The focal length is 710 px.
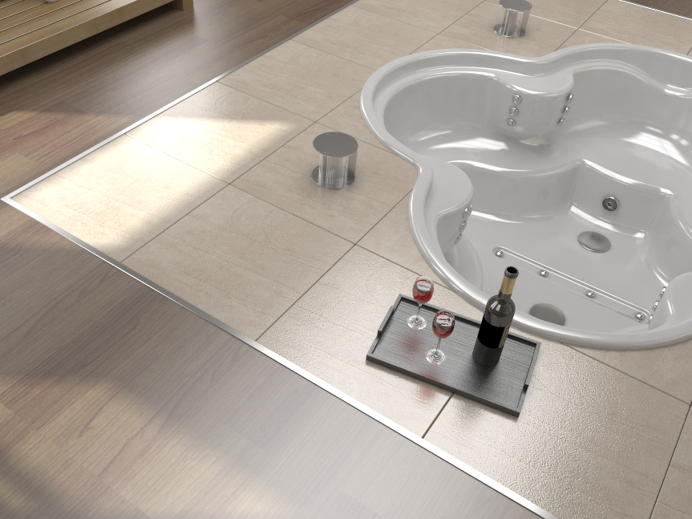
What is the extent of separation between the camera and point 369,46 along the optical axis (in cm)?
318

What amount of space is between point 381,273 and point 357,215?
0.28 metres

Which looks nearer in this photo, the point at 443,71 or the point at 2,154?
the point at 2,154

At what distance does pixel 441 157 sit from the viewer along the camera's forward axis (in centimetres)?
327

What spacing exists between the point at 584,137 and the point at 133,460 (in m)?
2.69

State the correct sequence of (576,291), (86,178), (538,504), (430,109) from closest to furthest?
(538,504), (86,178), (576,291), (430,109)

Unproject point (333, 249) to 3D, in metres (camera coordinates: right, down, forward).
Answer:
(-0.04, -0.03, 2.15)

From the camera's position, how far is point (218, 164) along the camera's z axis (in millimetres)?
2435

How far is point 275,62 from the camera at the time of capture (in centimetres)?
301

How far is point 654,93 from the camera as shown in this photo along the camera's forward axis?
3.35m

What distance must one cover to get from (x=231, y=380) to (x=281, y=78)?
1558 mm

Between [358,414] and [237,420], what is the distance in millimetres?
289

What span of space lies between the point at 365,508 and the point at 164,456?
462mm

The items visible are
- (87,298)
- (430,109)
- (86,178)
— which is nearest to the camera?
(87,298)

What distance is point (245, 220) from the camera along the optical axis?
2.22 m

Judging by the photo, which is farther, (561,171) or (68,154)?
(561,171)

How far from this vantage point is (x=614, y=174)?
327 centimetres

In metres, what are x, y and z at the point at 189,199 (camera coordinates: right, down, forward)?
(-0.51, -0.19, 2.28)

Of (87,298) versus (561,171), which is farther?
(561,171)

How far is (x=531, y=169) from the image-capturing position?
128 inches

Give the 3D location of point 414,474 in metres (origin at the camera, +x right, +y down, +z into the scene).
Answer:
(0.15, 0.48, 1.61)

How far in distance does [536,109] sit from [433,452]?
1.93 m

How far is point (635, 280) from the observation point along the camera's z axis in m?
3.10
